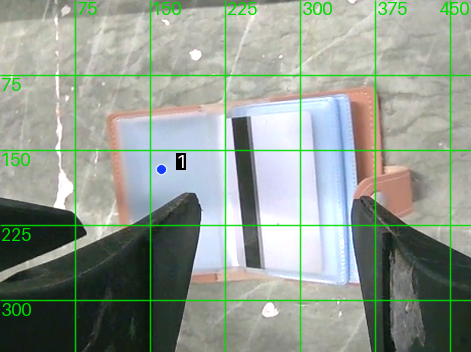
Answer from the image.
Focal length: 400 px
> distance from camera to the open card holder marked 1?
The depth is 23.9 cm.
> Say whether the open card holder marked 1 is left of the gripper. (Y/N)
Y
